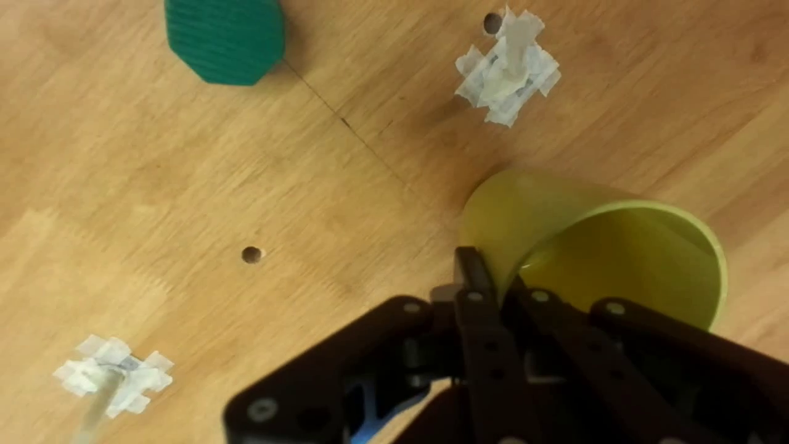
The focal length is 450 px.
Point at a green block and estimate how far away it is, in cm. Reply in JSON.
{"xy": [225, 32], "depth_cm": 15.2}
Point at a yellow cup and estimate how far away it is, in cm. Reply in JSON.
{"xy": [595, 244], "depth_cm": 20.8}
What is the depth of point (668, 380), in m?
0.11
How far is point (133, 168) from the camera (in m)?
0.20
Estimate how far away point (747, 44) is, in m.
0.24
